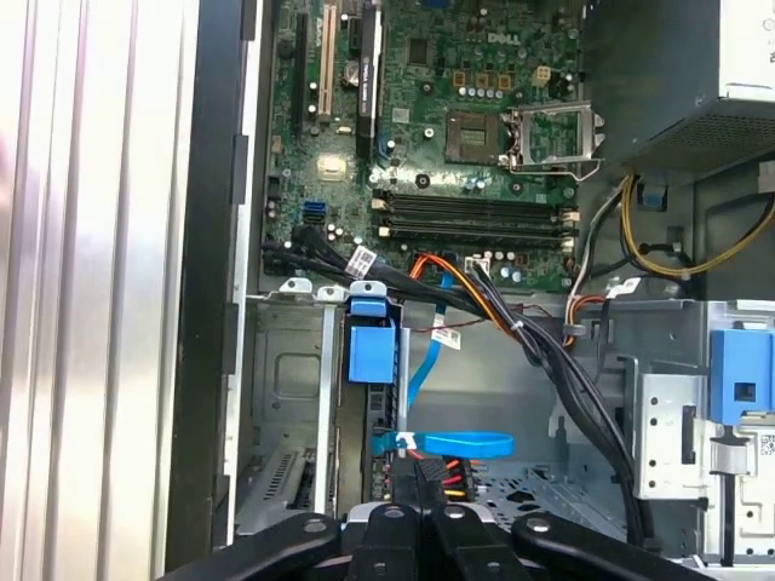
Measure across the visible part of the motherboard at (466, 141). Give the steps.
Physical size ≈ 24.5 cm
Edge pixels: (271, 131), (593, 149)
Size in pixels = √((593 - 271)² + (149 - 131)²) = 323 px
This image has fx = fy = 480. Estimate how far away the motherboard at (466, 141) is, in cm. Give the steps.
Depth = focal length · physical size / size in pixels = 480 · 24.5 / 323 = 36.4 cm
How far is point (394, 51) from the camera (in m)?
0.380
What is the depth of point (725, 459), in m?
0.230
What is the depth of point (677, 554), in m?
0.249
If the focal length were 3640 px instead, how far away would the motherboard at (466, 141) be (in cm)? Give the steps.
Depth = focal length · physical size / size in pixels = 3640 · 24.5 / 323 = 276.1 cm
